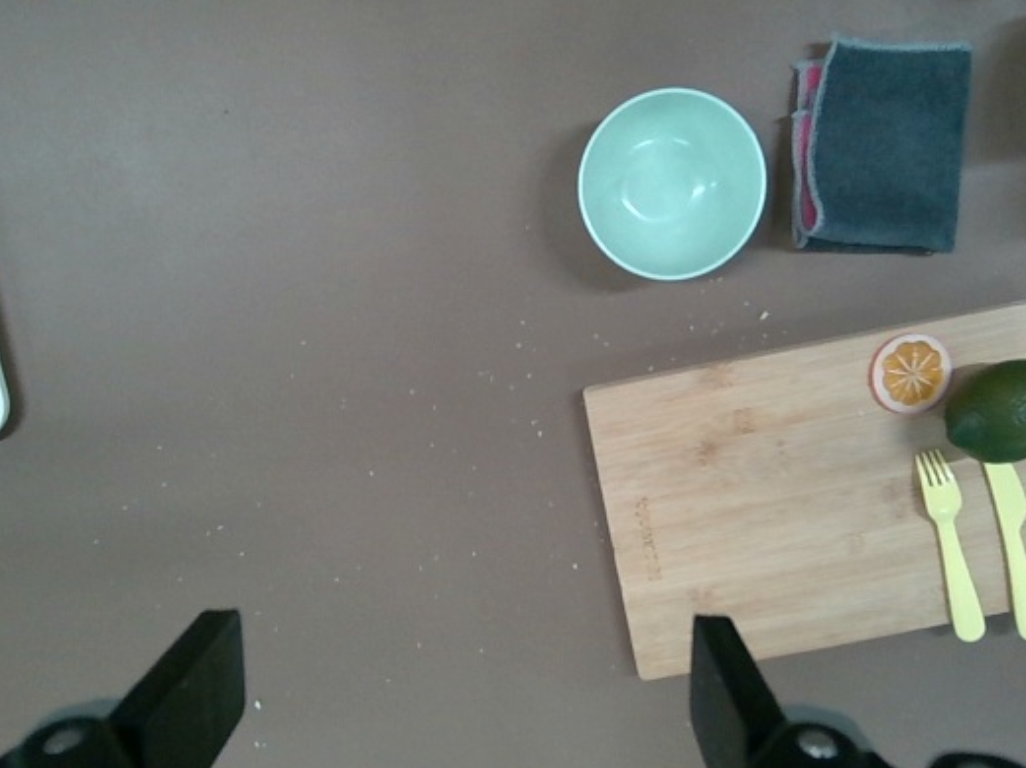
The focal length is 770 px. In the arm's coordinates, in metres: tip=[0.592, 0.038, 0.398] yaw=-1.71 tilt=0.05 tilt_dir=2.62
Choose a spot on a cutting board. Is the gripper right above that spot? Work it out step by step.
Cutting board: pixel (763, 499)
Spot straight below the gripper: (513, 351)
Offset right in the image ≈ 0.184 m
Offset up in the image ≈ -0.111 m
Image right, in the arm's axes = (cos(yaw), sin(yaw)) = (cos(-1.71), sin(-1.71)) = (-0.139, -0.990)
Image up, in the arm's axes = (-sin(yaw), cos(yaw)) = (0.990, -0.139)
Move = offset right * image right + offset up * image up = 0.184 * (-0.139, -0.990) + (-0.111) * (0.990, -0.139) = (-0.135, -0.167) m
New position = tip + move = (0.592, 0.038) + (-0.135, -0.167) = (0.457, -0.129) m
Distance to move = sqrt((-0.135)^2 + (-0.167)^2) = 0.215 m
Lined up (within 0.02 m)? 0.215 >= 0.02, so no
